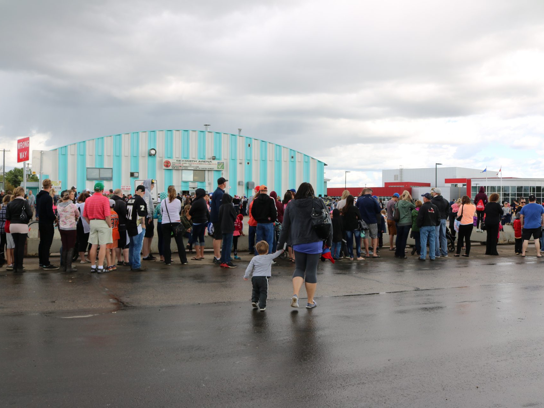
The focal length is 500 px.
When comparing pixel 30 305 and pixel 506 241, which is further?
pixel 506 241

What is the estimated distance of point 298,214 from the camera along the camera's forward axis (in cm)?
753

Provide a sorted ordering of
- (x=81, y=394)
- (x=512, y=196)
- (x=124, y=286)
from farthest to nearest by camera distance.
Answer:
1. (x=512, y=196)
2. (x=124, y=286)
3. (x=81, y=394)

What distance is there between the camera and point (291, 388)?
4.31m

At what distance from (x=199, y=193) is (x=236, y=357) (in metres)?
7.88

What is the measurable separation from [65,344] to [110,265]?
19.5 feet

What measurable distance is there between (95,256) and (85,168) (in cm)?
3145

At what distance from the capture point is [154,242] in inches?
555

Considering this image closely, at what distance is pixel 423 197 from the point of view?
13931 mm

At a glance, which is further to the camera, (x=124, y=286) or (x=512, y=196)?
(x=512, y=196)

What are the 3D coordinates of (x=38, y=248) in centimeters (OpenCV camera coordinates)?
(-613, 116, 1315)

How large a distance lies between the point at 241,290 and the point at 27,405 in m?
5.25

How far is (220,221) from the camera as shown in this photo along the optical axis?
1201cm

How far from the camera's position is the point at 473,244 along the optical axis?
18.9 m

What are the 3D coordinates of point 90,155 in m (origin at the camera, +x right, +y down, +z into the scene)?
(-14.55, -3.89, 40.12)

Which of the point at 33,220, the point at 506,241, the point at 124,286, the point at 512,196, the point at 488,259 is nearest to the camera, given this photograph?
the point at 124,286

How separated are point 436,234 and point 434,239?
0.47 feet

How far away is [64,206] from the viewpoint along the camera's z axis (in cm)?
1080

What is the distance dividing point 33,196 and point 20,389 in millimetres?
28696

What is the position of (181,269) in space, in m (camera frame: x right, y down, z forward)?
(-2.06, 1.48, 11.40)

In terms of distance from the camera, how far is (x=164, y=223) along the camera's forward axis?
11.9m

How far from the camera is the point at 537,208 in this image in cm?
1470

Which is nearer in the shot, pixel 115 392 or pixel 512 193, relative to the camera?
pixel 115 392
